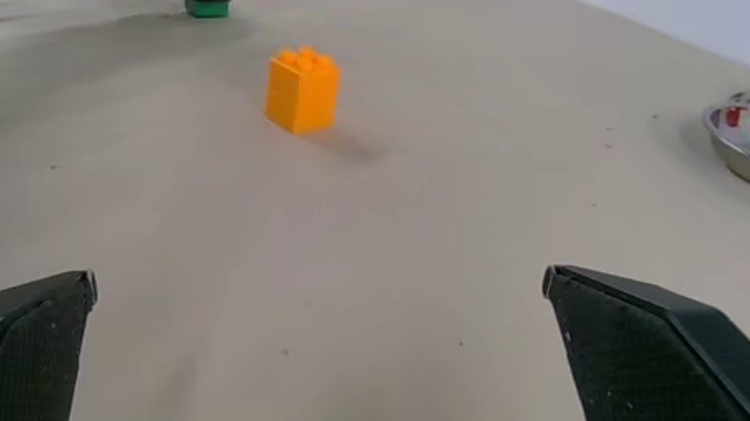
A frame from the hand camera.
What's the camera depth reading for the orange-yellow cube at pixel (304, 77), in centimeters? 37.7 centimeters.
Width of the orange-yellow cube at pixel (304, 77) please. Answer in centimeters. 4.0 centimeters.
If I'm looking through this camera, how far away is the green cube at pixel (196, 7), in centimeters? 55.7 centimeters.
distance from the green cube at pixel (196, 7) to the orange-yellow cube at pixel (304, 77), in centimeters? 22.5 centimeters.
